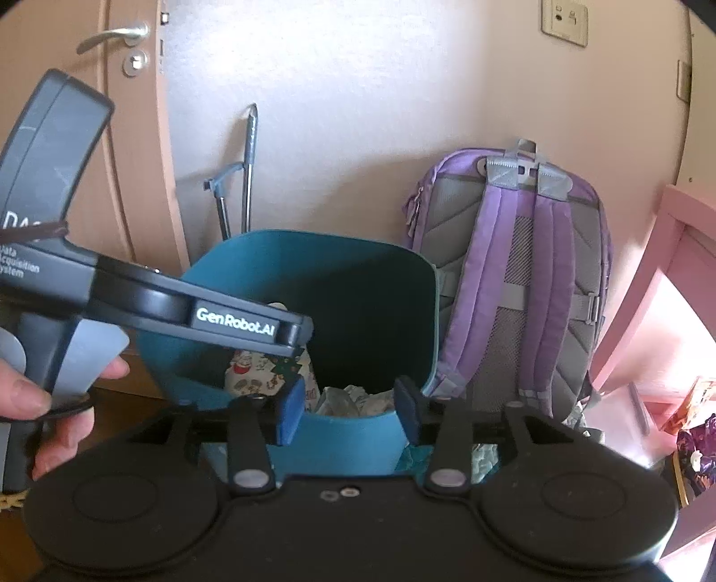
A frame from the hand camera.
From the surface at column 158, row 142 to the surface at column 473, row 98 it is 0.552 meters.
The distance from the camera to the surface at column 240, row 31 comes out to 0.430 meters.
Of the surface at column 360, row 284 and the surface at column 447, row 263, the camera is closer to the surface at column 360, row 284.
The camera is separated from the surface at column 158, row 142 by 0.482 meters.
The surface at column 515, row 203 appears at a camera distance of 0.419 meters.
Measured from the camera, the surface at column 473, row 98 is 0.434 meters away.
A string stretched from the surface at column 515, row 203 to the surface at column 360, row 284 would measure 0.258 meters.
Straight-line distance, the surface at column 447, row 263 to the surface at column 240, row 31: 0.561 meters.
